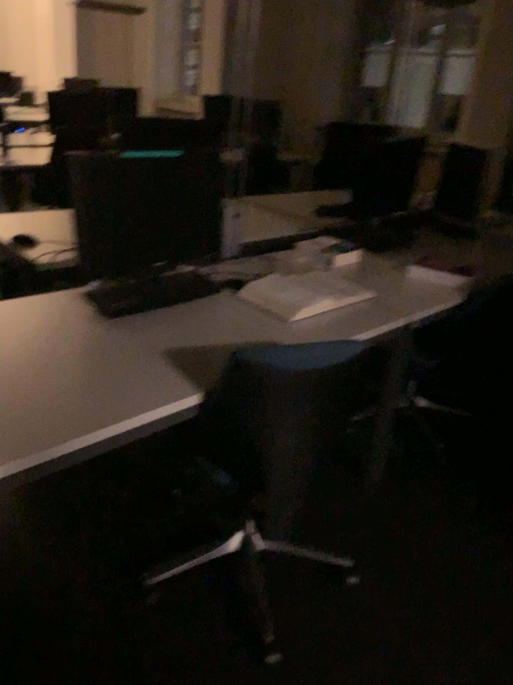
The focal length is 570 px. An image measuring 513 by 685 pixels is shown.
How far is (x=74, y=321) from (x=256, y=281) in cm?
65

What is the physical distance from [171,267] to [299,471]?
82 cm

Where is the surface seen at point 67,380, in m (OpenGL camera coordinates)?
(-0.43, -0.10, -1.32)

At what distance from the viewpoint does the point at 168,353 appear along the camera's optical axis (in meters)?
1.48

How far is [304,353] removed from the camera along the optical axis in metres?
1.28

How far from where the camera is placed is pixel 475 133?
2.87 metres

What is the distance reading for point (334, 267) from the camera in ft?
7.05

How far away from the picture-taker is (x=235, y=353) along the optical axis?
1.36 metres

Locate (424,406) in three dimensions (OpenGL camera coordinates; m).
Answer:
(0.81, -0.34, -2.73)

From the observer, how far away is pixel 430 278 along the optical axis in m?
2.18

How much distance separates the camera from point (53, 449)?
3.63 ft

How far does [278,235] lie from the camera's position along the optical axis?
2.32 m

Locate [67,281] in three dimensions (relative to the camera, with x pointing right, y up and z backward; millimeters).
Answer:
(-728, 208, -2207)

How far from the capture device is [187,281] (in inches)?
73.9

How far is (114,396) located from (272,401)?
14.2 inches

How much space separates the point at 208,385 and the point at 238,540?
68cm
